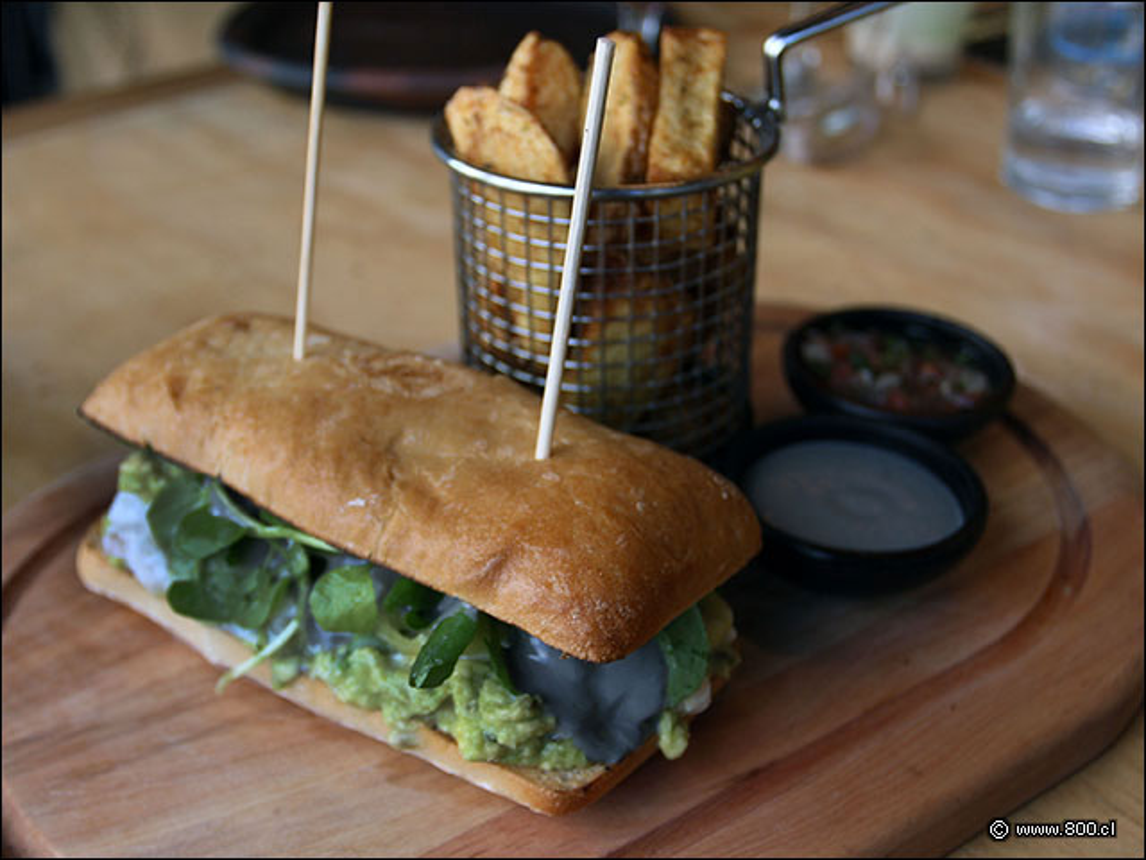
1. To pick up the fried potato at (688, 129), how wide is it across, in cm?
2.0 cm
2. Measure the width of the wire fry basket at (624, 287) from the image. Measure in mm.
87 mm
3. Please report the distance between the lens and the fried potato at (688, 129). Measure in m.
0.523 m
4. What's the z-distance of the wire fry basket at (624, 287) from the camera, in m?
0.536 m
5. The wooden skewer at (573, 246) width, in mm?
3 mm
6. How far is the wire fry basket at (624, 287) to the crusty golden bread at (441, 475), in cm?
8.5 cm
